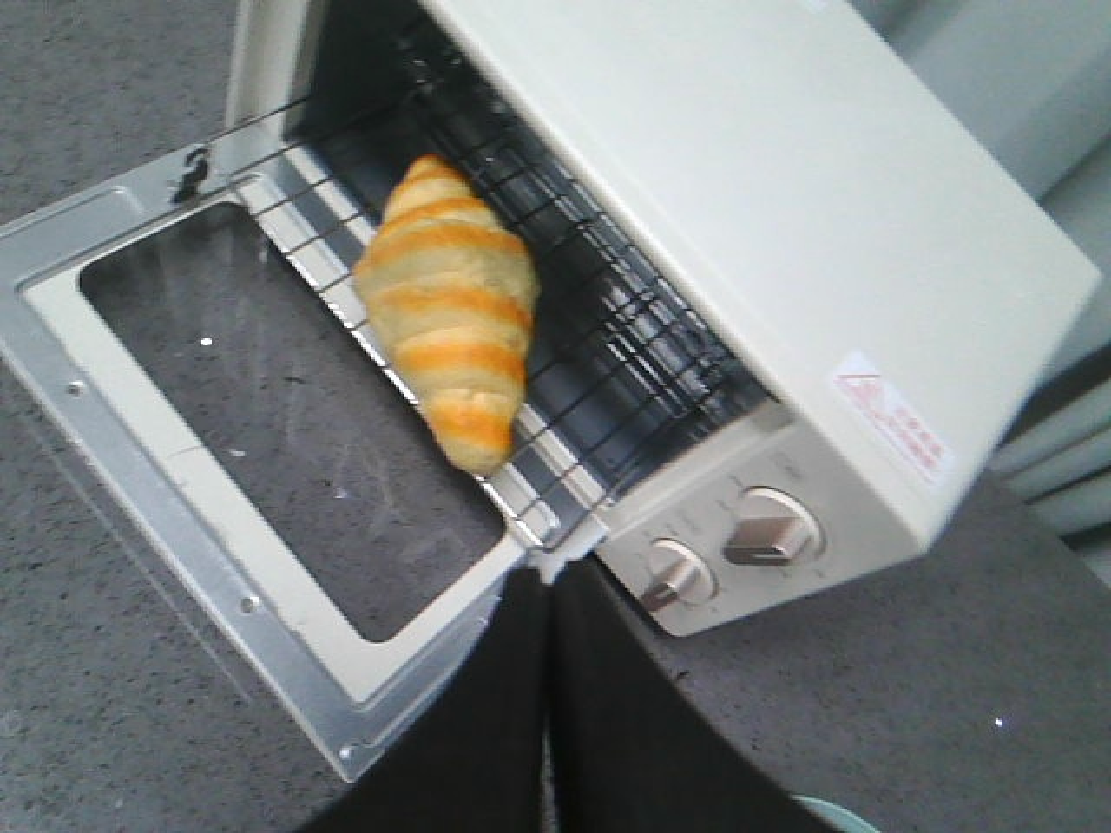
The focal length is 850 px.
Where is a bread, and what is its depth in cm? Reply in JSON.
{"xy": [445, 278], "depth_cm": 35.5}
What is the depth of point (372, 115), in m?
0.481
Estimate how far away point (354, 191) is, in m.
0.456
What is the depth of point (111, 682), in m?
0.353
